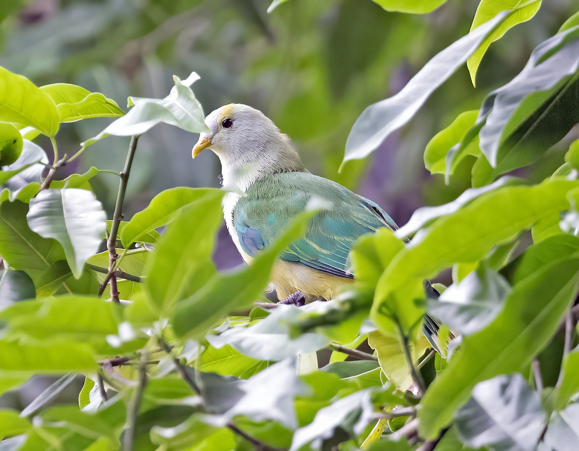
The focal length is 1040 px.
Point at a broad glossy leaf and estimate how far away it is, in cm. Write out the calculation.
Pixel: (412, 94)
Opposite edges: (344, 156), (504, 13)
Apparent span = √((504 - 344)² + (156 - 13)²) = 215 px
Physical span ≈ 12.2 cm
Distance from the camera = focal length × physical span / apparent span = 1040 × 12.2 / 215 = 59.0 cm
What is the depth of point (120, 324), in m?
0.533
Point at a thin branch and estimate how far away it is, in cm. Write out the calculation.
Pixel: (117, 222)
Opposite edges: (113, 300), (133, 135)
Apparent span = √((133 - 113)² + (300 - 135)²) = 166 px
Physical span ≈ 11.2 cm
Distance from the camera = focal length × physical span / apparent span = 1040 × 11.2 / 166 = 70.2 cm
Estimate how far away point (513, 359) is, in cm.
54.3
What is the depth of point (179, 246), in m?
0.539
